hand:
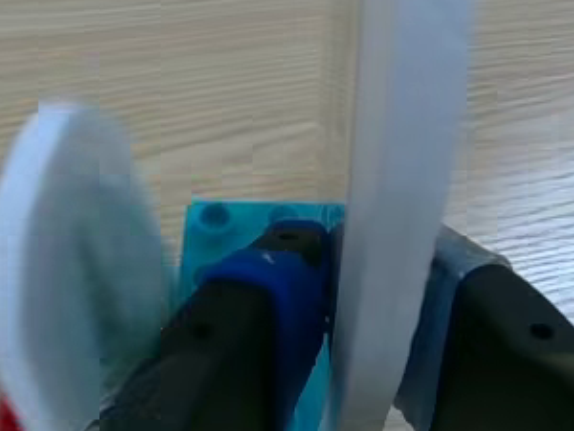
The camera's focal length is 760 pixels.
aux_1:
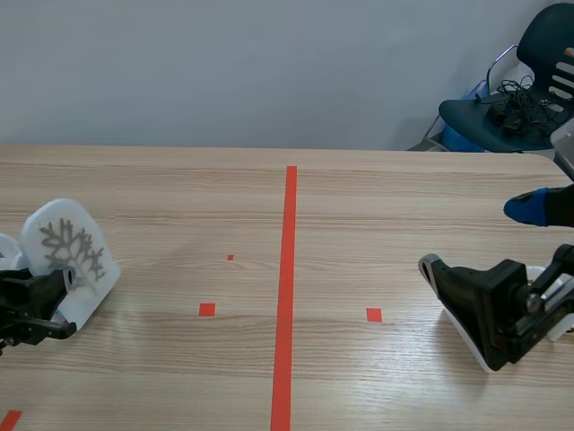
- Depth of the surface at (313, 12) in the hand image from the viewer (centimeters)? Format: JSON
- {"answer_cm": 27.5}
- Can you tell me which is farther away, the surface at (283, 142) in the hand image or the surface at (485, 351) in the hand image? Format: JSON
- {"answer": "surface at (283, 142) in the hand image"}
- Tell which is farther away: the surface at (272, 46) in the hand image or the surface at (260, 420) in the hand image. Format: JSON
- {"answer": "surface at (272, 46) in the hand image"}
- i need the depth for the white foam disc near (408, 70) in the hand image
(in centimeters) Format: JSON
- {"answer_cm": 7.8}
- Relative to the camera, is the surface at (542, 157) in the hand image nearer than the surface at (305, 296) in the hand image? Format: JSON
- {"answer": false}
